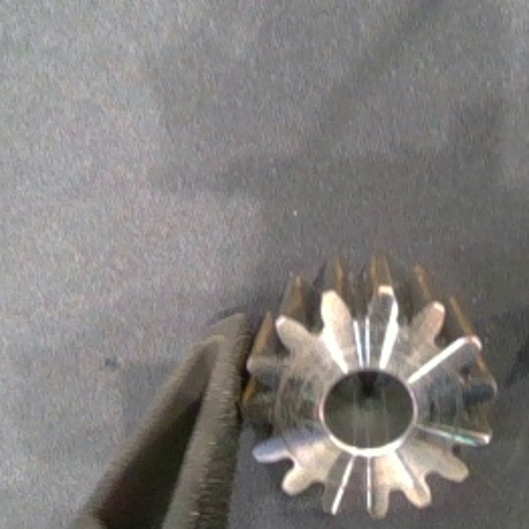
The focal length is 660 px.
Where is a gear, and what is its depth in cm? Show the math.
Location: (372, 384)
Edges: (250, 375), (494, 396)
Size in the image = sqrt((494 - 250)**2 + (396 - 375)**2) = 245 px
Actual size ~ 4.0 cm
Depth = focal length * actual size / size in the image = 660 * 4.0 / 245 = 10.8 cm
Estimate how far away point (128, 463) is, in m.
0.086
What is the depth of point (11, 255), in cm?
12.3
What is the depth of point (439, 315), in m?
0.104
